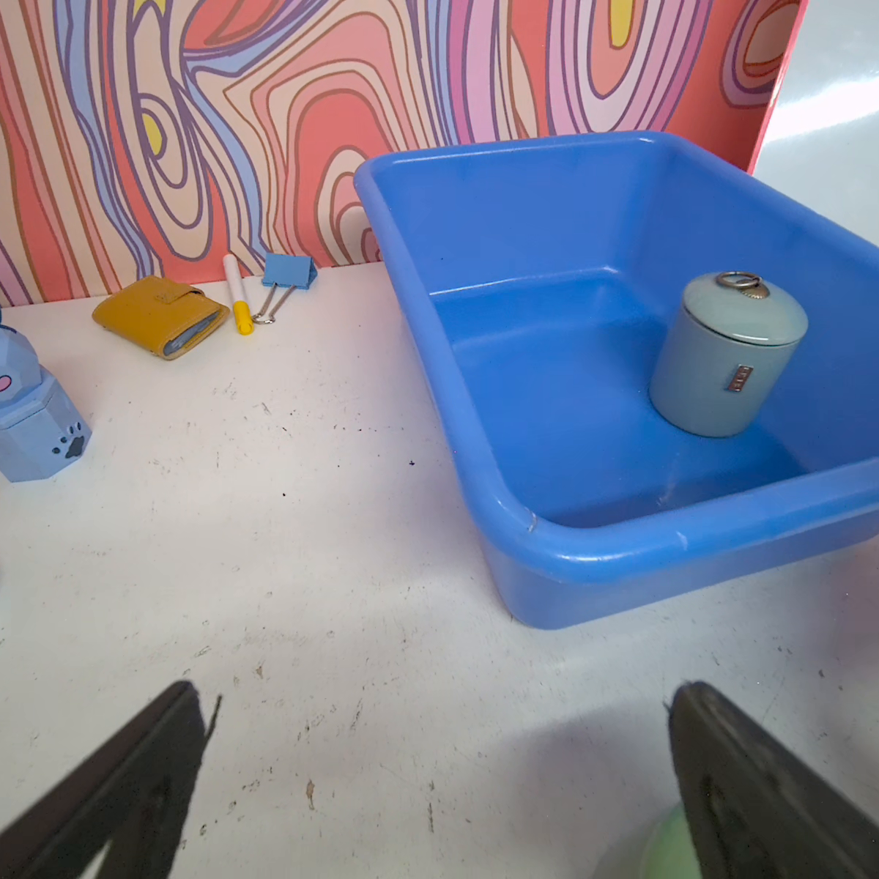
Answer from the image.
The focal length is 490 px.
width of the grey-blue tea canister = 3.1 inches.
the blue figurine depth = 12.4 inches.
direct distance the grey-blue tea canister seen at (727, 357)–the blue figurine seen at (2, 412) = 18.6 inches.
